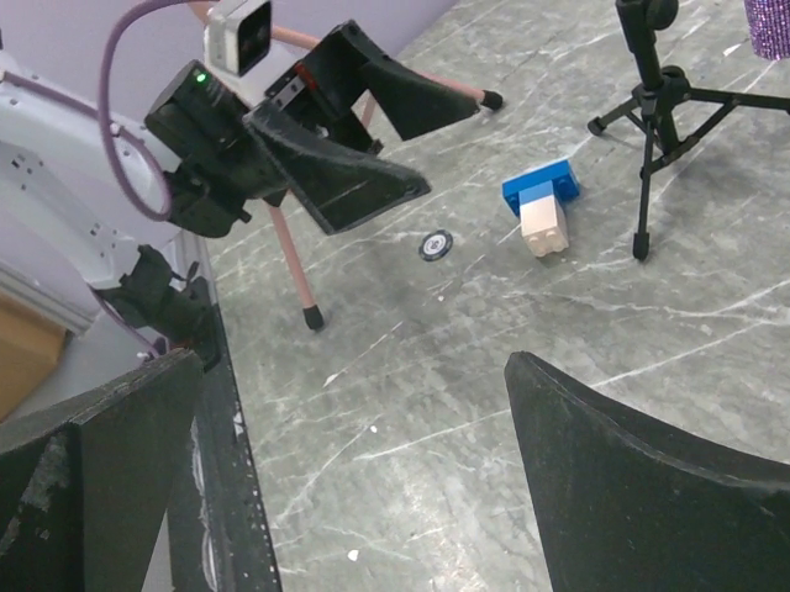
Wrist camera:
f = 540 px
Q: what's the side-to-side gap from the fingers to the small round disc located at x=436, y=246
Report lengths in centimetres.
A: 7.4 cm right, more or less.
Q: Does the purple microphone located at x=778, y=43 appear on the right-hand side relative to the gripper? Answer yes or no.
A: yes
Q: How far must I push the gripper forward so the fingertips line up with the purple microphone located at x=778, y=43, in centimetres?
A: Something like 24.4 cm.
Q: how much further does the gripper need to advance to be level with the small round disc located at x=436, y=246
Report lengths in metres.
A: Roughly 0.329 m.
